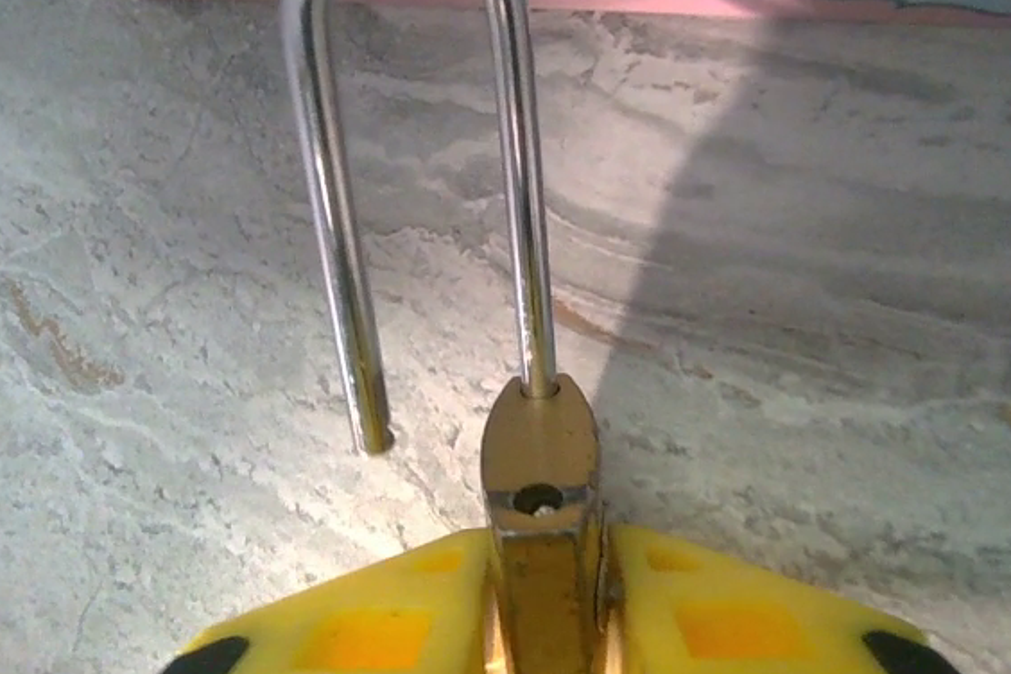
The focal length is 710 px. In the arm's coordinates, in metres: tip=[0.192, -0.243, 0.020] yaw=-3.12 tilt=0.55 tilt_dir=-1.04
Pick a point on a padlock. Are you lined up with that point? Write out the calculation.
Padlock: pixel (538, 443)
Where the gripper would land: (547, 565)
Offset right in the image ≈ 0.002 m
Offset up in the image ≈ 0.018 m
Image right, in the arm's axes = (cos(yaw), sin(yaw)) = (cos(-3.12), sin(-3.12)) = (-1.000, -0.022)
Image up, in the arm's axes = (-sin(yaw), cos(yaw)) = (0.022, -1.000)
Move = offset right · image right + offset up · image up = 0.002 · (-1.000, -0.022) + 0.018 · (0.022, -1.000) = (-0.002, -0.018) m
New position = tip + move = (0.192, -0.243) + (-0.002, -0.018) = (0.190, -0.261) m
Distance to move = √((-0.002)² + (-0.018)²) = 0.018 m
Lined up (within 0.02 m)? 0.018 < 0.02, so yes
